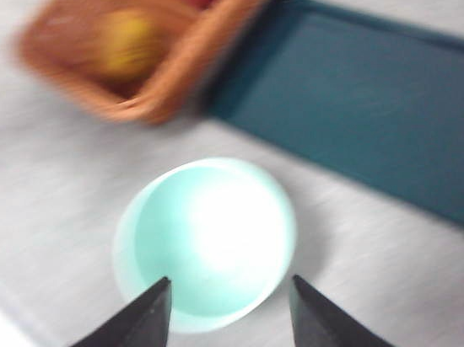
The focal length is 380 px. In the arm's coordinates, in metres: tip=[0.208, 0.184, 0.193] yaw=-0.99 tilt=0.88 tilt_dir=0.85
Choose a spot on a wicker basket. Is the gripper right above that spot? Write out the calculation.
Wicker basket: pixel (198, 34)
Where the gripper would land: (300, 344)
Gap right in the picture ≈ -0.057 m
Gap up in the picture ≈ 0.242 m
Picture right, in the arm's axes = (cos(yaw), sin(yaw)) = (cos(-0.99), sin(-0.99)) = (0.549, -0.836)
Picture up, in the arm's axes = (-sin(yaw), cos(yaw)) = (0.836, 0.549)
Move = gap right * picture right + gap up * picture up = -0.057 * (0.549, -0.836) + 0.242 * (0.836, 0.549) = (0.171, 0.181) m
Goal = tip + move = (0.208, 0.184) + (0.171, 0.181) = (0.379, 0.365) m
Distance to move = sqrt(0.171^2 + 0.181^2) = 0.249 m
Lined up (within 0.02 m)? 0.249 >= 0.02, so no
